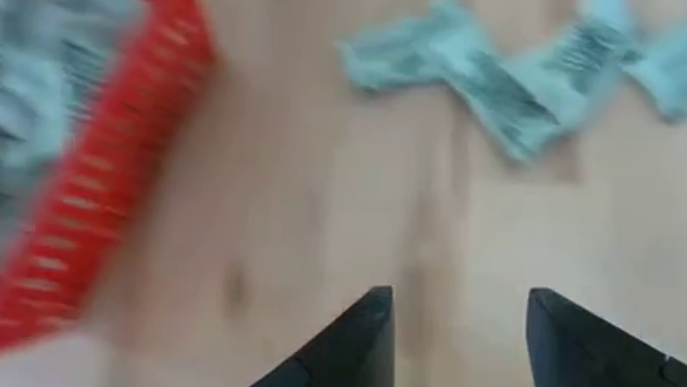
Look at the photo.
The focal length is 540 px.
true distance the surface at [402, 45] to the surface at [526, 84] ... 5.2cm
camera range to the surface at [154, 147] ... 21.2cm
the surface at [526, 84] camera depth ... 19.3cm
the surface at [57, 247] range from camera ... 17.9cm
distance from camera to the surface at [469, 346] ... 18.4cm
